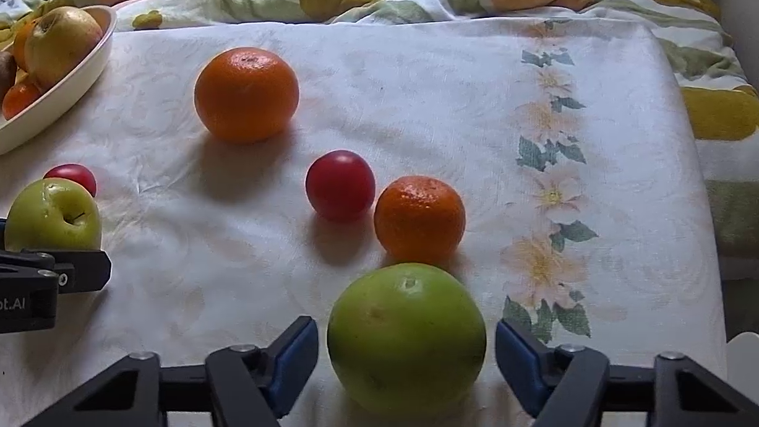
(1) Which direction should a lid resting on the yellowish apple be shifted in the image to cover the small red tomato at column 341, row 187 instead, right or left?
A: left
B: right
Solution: B
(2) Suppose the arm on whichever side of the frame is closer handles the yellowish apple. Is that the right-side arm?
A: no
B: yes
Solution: A
